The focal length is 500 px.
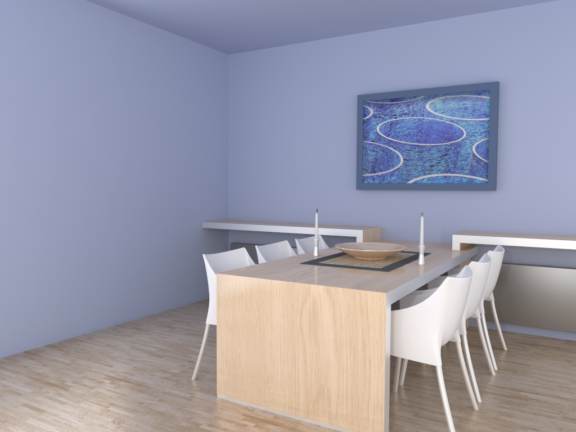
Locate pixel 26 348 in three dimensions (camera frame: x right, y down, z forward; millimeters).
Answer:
(-1921, 972, 3660)

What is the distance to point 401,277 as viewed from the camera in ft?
8.94

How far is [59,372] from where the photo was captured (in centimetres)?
325

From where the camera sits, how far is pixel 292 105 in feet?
17.1

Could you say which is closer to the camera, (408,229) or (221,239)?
(408,229)

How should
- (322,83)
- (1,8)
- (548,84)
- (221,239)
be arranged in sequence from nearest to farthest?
(1,8), (548,84), (322,83), (221,239)

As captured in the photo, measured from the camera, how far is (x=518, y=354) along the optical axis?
3640mm

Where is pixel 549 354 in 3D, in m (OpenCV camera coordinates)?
(1.92, 1.01, 3.66)

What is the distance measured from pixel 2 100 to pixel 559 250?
4.33m

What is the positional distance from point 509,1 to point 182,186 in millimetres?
3332

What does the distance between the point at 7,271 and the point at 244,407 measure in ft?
6.65

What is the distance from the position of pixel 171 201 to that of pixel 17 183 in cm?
156

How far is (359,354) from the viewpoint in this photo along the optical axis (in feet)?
7.87

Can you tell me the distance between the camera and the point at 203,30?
4.73 m

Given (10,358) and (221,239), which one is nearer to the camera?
(10,358)

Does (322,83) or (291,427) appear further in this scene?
(322,83)

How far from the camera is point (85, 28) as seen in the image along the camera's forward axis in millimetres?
3999

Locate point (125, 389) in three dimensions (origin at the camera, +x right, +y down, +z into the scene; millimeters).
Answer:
(-967, 1034, 2971)

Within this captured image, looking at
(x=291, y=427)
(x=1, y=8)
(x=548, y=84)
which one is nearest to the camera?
(x=291, y=427)

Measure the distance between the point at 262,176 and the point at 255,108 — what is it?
0.75 m

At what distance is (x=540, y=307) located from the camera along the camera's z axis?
13.2 ft

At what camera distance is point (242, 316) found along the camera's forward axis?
275 cm

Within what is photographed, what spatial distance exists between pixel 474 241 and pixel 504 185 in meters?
0.65
